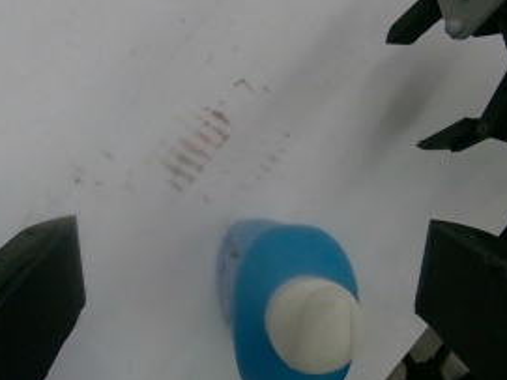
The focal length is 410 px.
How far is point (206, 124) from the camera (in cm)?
32.7
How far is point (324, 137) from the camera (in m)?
0.330
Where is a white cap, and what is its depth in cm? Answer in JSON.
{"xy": [313, 315], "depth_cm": 13.0}
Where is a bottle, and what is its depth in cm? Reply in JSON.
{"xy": [289, 294], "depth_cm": 13.9}
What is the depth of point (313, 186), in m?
0.329
